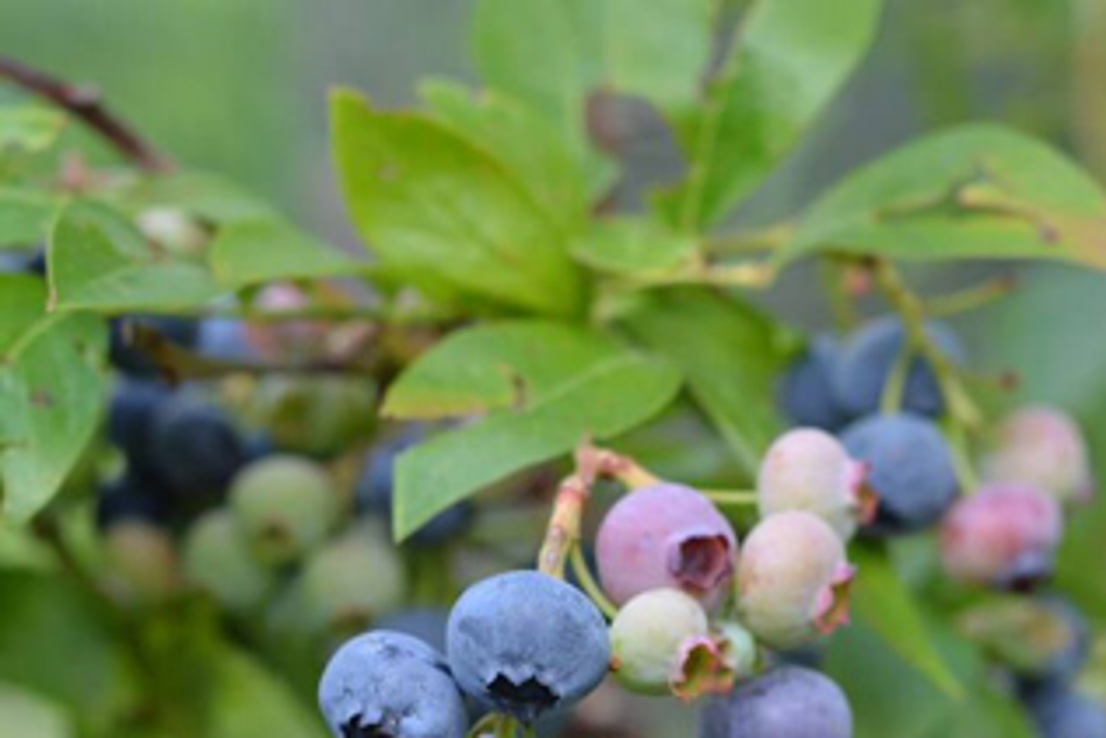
Set the gripper width for the unripe green berry near (285,505): how wide is it in m? Just the number.
Answer: 0.011
Please work out how wide the pink unripe berry near (666,543) is. (in m) Just the number.
Answer: 0.011
Compute the norm of the vector from the green leaf near (974,208) to the purple berry near (778,729). (in m) Just the number.
Answer: 0.070
Okay, the green leaf near (974,208) versus the pink unripe berry near (666,543): which one's closer to the camera?
Answer: pink unripe berry
What's the depth of the purple berry near (778,729) in this frame in m? Just the number.
Answer: 0.235
